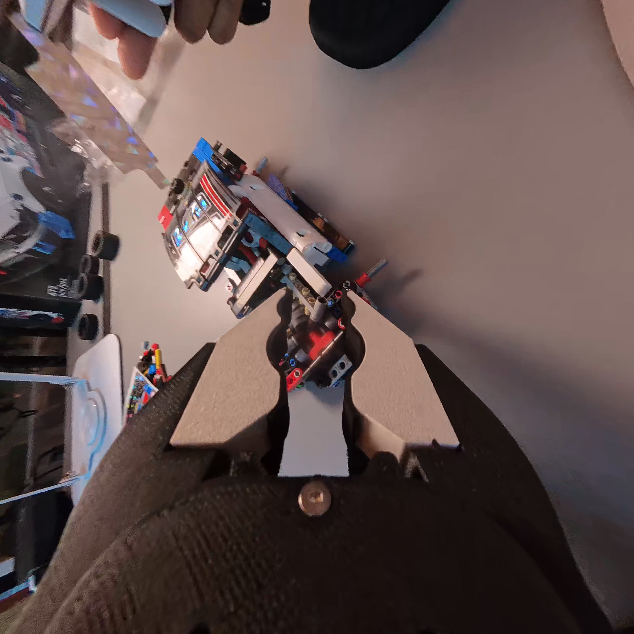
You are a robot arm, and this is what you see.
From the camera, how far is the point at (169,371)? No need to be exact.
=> 31 cm
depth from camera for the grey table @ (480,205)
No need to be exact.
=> 16 cm
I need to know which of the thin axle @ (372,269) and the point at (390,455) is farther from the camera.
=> The thin axle @ (372,269)
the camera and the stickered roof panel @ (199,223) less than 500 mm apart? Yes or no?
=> Yes
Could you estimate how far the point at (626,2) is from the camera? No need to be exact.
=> 13 cm
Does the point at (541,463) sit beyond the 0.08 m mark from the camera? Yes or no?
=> Yes
